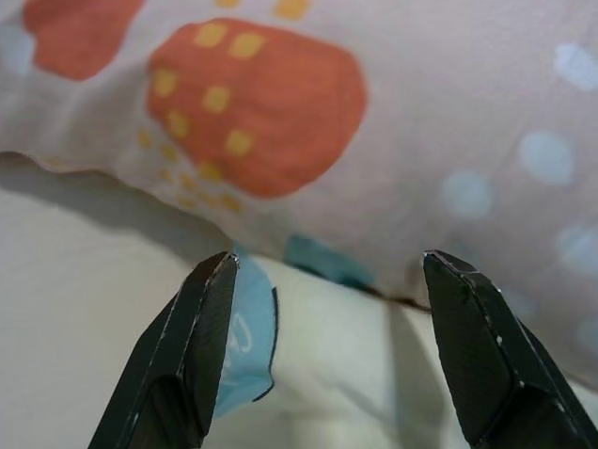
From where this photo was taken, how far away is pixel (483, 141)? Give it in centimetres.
10.2 cm.

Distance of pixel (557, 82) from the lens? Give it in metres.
0.097 m.

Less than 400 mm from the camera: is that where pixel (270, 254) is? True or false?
True.

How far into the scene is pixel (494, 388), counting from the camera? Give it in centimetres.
7.2 cm.

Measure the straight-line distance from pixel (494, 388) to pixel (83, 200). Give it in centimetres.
27.5 cm.

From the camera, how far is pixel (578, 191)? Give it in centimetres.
9.8 cm.

